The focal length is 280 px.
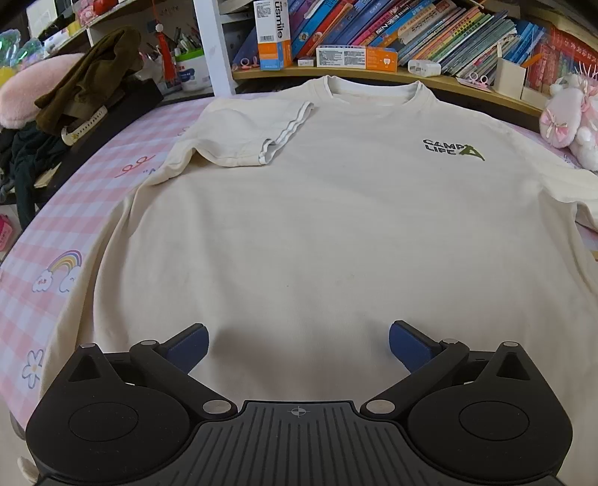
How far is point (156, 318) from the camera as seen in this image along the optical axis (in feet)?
0.540

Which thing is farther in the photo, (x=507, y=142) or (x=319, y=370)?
(x=507, y=142)

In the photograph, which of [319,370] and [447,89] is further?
[447,89]

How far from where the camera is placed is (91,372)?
0.068 m

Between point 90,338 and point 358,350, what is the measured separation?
186 millimetres

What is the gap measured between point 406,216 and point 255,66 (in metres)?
0.465

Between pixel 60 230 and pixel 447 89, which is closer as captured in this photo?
pixel 60 230

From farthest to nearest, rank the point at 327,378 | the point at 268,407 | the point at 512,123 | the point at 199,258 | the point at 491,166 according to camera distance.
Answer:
the point at 512,123 > the point at 491,166 > the point at 199,258 > the point at 327,378 > the point at 268,407

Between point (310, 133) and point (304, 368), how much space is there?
27.0 centimetres

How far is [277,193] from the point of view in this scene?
238 millimetres

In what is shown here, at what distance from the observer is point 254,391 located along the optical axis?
5.23 inches

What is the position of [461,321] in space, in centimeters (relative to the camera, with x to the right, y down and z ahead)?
(9.9, 4.0, 14.7)

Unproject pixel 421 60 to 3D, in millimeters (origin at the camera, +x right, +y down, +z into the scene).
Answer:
(233, -375, 397)

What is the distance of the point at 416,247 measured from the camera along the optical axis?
18.6cm

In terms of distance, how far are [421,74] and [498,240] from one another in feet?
1.224

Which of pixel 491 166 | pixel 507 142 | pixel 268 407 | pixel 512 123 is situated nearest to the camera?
pixel 268 407

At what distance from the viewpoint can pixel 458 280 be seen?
16.5 cm

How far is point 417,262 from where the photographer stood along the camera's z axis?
178 mm

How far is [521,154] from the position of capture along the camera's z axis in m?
0.279

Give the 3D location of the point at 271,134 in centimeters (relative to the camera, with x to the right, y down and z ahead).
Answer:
(-3.3, -14.5, 30.9)

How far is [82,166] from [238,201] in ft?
1.229

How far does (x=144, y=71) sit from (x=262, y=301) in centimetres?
71.4

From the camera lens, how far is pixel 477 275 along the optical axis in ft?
0.544
